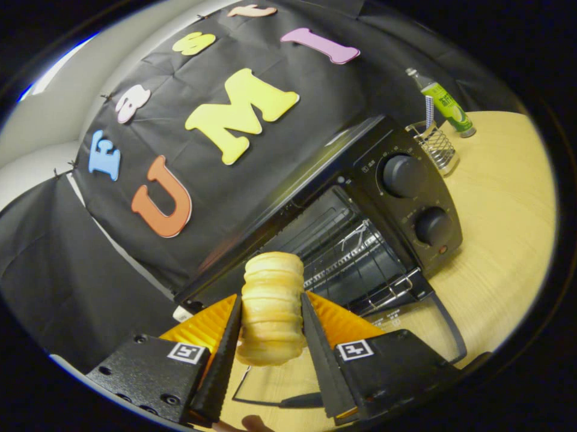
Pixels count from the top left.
What is the distance between the camera and point (407,174)? In centimetres, please. Number only. Answer: 10.9
Depth estimate for point (150,208), please. In centimetres, please. Number only. Answer: 66.3
I want to know how far point (150,208) is from point (178,264). In centimetres, please. Number only. Answer: 29.2
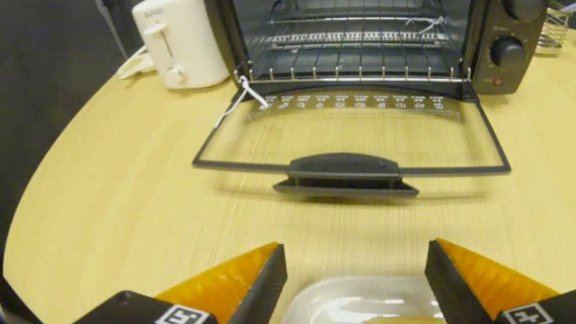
What is the distance between the camera and point (182,29)? In centimetres, please. Number only. Answer: 29.8
Depth estimate for point (543,187), please. In centimetres, please. Number only. Answer: 18.0
I want to know how far point (436,104) is from point (276,319). In centimetres, please. Number only. Answer: 27.1
